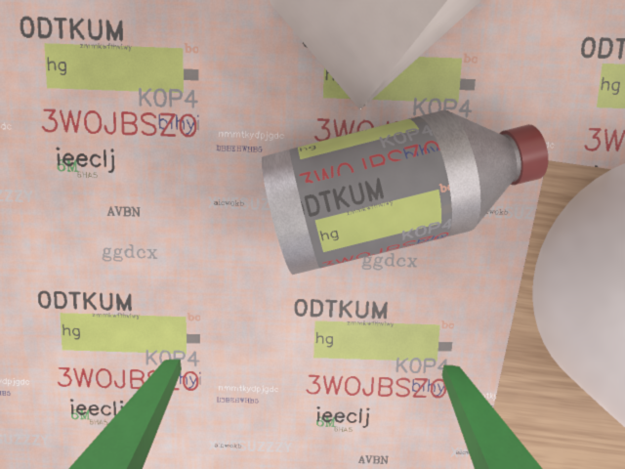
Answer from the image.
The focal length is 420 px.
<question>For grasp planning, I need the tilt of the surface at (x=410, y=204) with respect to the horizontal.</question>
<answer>12°</answer>
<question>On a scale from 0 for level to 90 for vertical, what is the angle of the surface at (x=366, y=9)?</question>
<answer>90°</answer>
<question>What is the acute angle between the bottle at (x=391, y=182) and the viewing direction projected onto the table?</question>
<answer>77°</answer>
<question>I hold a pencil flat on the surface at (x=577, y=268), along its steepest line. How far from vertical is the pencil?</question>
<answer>2°</answer>
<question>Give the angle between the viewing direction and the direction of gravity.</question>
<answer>9°</answer>
